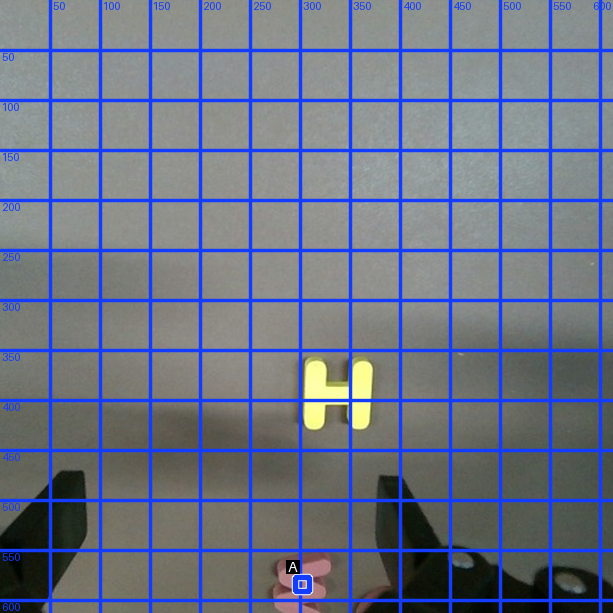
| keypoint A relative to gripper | 29 mm right, 73 mm down, 63 mm forward |
